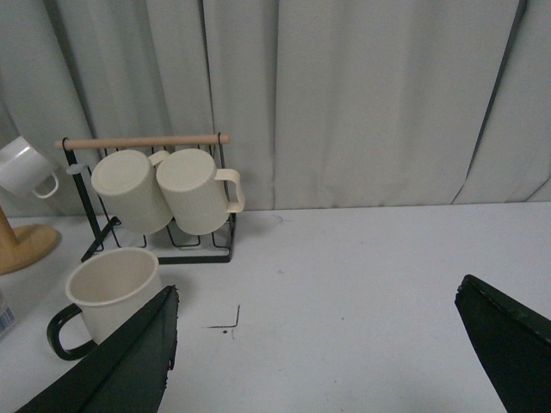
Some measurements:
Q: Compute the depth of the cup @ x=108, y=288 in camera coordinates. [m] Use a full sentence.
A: The camera sees the cup @ x=108, y=288 at a depth of 0.413 m.
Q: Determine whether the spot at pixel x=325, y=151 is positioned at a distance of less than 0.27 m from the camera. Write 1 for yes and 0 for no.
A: 0
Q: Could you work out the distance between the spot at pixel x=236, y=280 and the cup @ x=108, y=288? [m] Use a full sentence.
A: Measured point to point, the spot at pixel x=236, y=280 and the cup @ x=108, y=288 are 0.167 m apart.
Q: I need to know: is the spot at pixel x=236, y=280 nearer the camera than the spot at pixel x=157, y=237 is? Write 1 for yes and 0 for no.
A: 1
